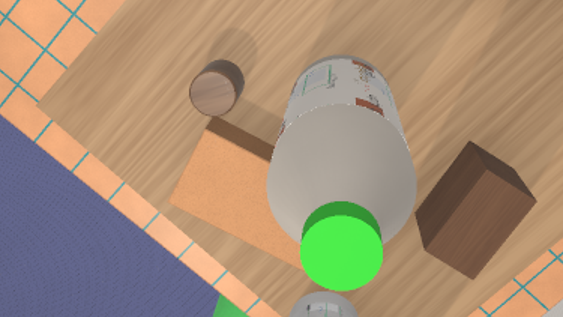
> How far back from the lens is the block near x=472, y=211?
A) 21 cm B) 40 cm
B
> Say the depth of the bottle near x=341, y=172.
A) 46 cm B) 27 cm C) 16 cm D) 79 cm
B
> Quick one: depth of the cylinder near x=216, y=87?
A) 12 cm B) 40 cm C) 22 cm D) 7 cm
B
